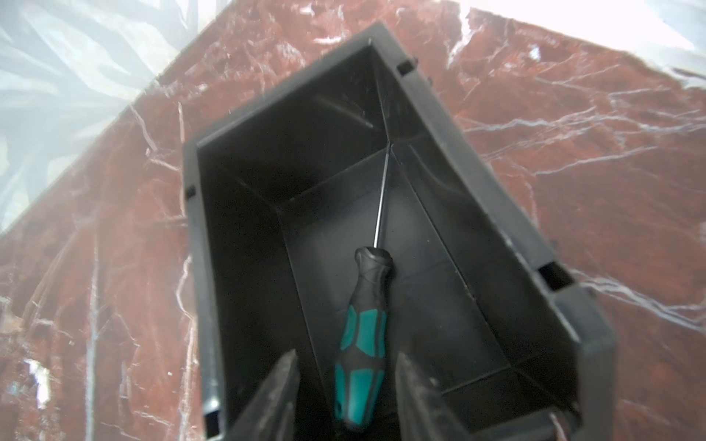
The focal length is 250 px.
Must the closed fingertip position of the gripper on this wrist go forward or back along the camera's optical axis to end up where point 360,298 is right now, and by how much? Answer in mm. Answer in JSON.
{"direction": "forward", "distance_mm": 39}

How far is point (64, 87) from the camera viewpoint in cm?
32.2

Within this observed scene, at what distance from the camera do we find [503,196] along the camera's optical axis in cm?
7.4

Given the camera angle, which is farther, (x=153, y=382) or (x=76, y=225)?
(x=76, y=225)

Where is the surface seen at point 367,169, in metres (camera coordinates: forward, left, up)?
(0.179, -0.017, 0.035)

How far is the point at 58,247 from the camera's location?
0.27 m

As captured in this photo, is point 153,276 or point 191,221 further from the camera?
point 153,276

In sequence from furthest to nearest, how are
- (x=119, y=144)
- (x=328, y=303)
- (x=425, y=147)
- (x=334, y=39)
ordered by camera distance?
(x=119, y=144) → (x=334, y=39) → (x=328, y=303) → (x=425, y=147)

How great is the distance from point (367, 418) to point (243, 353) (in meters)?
0.07

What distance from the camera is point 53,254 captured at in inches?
10.39

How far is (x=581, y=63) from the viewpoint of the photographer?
0.17m

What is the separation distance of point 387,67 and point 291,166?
0.259ft

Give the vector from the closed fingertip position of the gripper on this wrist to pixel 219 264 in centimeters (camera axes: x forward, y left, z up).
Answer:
(1.4, 5.4, 3.3)

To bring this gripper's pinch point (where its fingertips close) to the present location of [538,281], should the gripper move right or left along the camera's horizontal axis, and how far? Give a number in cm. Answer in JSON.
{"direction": "right", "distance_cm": 5.1}

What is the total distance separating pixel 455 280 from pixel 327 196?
0.10m

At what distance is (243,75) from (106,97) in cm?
24.6

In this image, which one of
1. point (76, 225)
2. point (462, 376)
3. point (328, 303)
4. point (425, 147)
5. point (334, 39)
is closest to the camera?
point (425, 147)

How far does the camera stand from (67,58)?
1.019 feet

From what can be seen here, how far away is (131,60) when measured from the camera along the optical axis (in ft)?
1.15

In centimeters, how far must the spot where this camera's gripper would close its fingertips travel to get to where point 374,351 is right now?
3.5

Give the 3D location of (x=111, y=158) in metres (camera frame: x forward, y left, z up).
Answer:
(0.289, 0.271, 0.068)

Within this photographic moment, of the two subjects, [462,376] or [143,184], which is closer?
[462,376]

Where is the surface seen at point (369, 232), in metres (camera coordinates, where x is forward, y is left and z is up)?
(0.165, -0.016, -0.007)

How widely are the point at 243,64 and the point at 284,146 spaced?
19.2 centimetres

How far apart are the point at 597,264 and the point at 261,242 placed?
0.599 ft

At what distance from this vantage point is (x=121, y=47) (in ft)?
1.10

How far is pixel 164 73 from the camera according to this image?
31.6 cm
